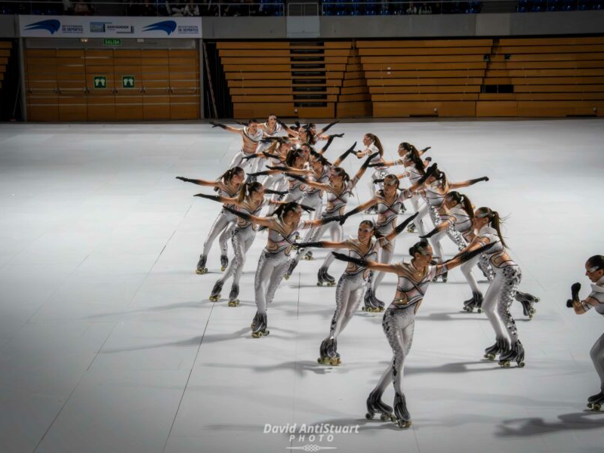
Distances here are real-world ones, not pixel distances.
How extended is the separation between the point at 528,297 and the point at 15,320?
20.7 ft

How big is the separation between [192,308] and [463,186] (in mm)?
4208

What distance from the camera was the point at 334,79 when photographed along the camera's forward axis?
108ft

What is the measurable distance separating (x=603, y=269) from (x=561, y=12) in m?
26.7

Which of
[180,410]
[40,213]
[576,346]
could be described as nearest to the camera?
[180,410]

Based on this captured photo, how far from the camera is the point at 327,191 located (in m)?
11.2

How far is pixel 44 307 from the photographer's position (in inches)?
409

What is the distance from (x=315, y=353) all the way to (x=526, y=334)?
251 centimetres

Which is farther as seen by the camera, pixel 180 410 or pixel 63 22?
pixel 63 22

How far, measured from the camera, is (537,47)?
106ft

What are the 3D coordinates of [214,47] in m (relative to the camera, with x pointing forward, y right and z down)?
(33.21, -3.59, -7.38)

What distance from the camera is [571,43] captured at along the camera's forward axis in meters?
32.3

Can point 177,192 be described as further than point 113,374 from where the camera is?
Yes

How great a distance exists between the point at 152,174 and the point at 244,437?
13907 mm

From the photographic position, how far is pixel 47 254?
13008 mm

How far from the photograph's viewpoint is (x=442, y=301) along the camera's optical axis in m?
10.6

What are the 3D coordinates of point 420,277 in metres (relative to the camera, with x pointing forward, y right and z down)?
(7.08, 1.05, 0.45)

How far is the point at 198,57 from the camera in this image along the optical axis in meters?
32.8

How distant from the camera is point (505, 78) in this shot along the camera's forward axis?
3246cm

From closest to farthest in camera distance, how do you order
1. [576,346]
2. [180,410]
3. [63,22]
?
[180,410] < [576,346] < [63,22]

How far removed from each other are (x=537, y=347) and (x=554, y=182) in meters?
10.4

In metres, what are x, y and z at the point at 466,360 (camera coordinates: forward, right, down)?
(8.53, 1.74, 1.42)

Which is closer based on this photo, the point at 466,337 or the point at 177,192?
the point at 466,337
